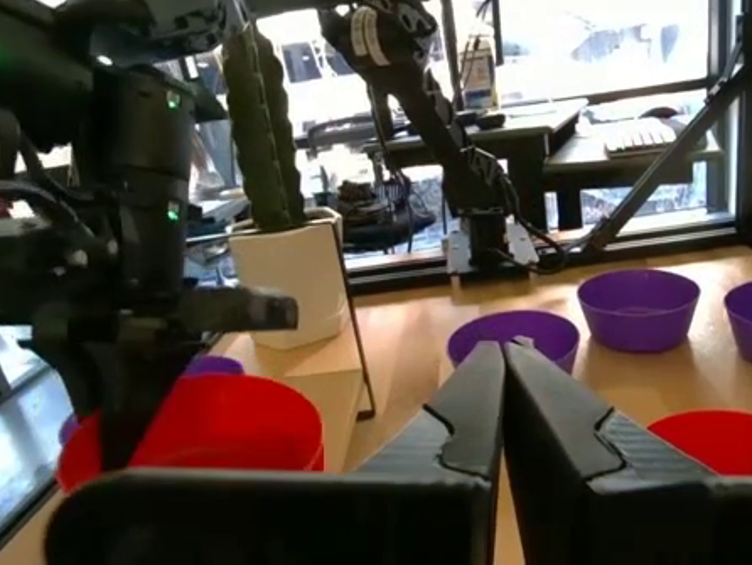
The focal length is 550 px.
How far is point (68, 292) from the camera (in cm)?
25.9
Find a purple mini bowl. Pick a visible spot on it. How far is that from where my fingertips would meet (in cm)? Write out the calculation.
Where the fingertips would meet: at (500, 362), depth ≈ 11.0 cm
Purple mini bowl: at (552, 329), depth ≈ 52.7 cm
Ahead = object depth - fingertip depth = 52.7 - 11.0 = 41.7 cm
Right of the fingertips ≈ 8.8 cm
Down from the fingertips ≈ 4.2 cm
Distance = √(ahead² + right² + down²) = √(41.7² + 8.8² + 4.2²) = 42.8 cm
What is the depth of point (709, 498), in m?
0.03
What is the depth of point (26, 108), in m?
0.24
